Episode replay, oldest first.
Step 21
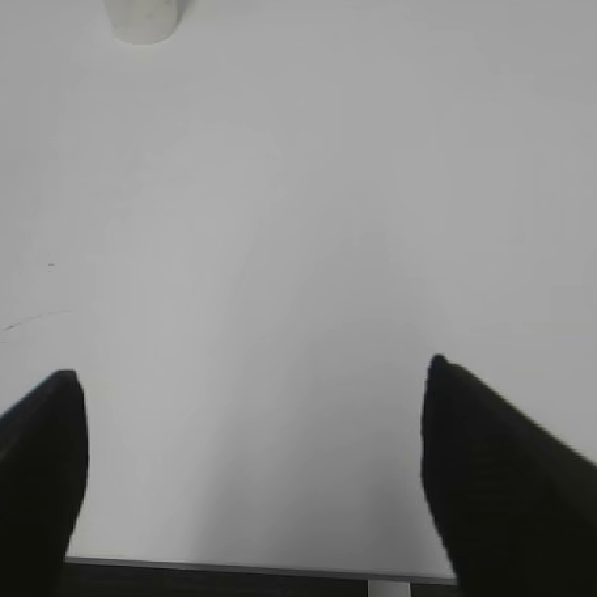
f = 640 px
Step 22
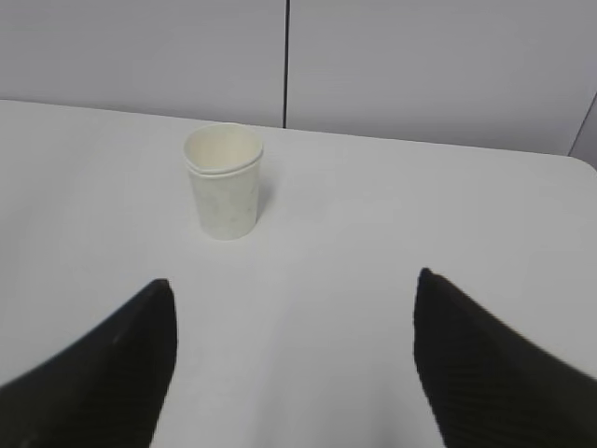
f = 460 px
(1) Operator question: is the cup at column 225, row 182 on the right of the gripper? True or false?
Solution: false
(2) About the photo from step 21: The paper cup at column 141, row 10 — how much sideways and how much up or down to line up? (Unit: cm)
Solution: left: 7.7 centimetres, up: 5.1 centimetres
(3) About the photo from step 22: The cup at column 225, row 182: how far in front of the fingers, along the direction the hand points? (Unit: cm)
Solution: 25.3 centimetres
